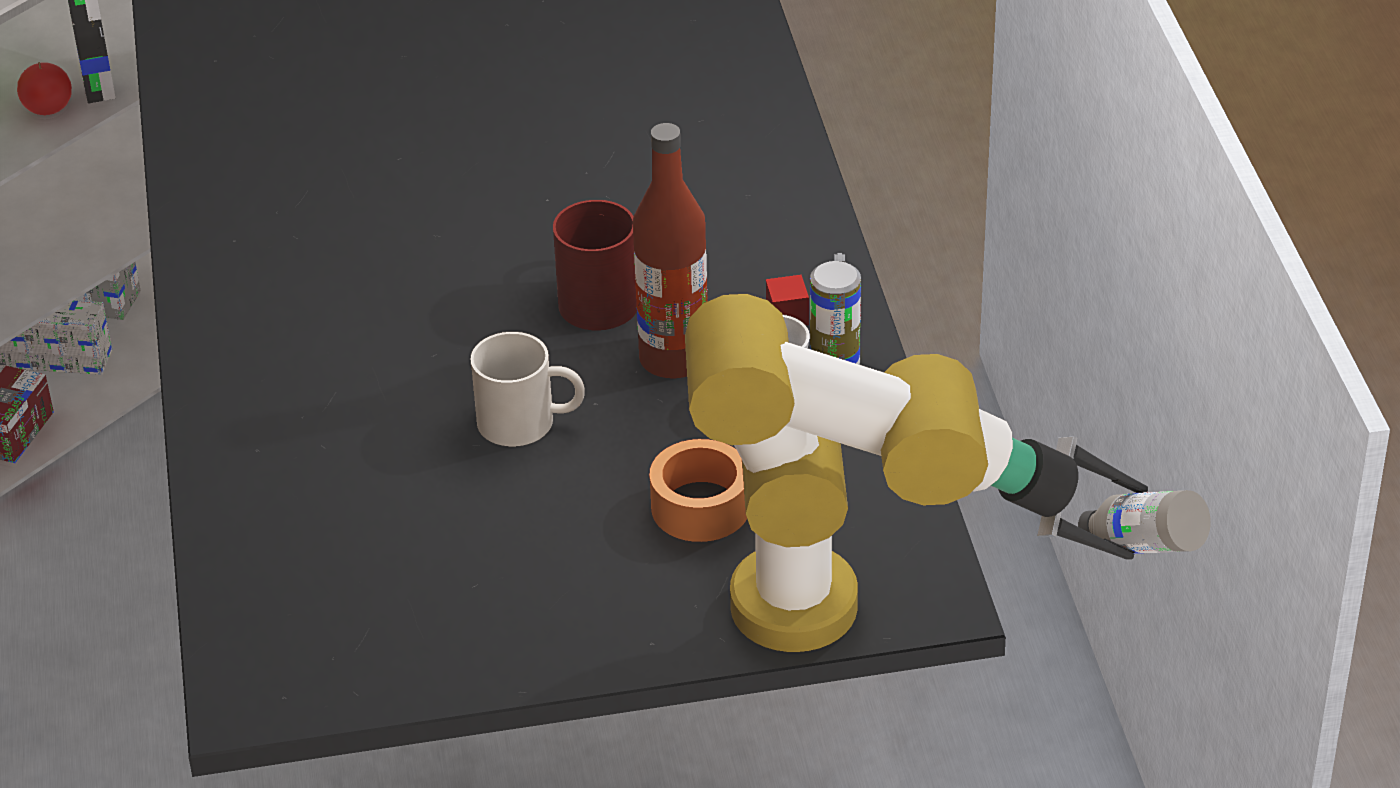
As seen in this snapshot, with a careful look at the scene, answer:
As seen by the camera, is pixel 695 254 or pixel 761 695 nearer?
pixel 695 254

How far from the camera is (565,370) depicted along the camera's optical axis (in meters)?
3.212

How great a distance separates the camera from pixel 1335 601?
307.9 centimetres

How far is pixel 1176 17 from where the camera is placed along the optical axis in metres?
5.236

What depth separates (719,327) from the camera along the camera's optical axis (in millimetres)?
2819

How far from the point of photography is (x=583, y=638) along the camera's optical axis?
3.029 m

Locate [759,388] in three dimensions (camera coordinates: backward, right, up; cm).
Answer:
(-279.0, 5.4, 0.5)

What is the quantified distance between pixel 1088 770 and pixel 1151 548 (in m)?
1.075

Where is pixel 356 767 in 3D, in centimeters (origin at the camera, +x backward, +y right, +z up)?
(-401.0, -44.6, -48.5)

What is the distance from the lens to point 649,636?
3.029m

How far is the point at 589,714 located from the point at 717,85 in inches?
39.65

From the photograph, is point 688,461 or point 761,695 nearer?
point 688,461

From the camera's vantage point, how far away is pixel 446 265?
11.384 ft

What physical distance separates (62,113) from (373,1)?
2.022 ft

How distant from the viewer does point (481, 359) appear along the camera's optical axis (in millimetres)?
3241

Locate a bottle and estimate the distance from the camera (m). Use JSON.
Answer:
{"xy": [667, 259], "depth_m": 3.208}

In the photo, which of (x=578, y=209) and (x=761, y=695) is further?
(x=761, y=695)

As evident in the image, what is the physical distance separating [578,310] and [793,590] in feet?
1.718
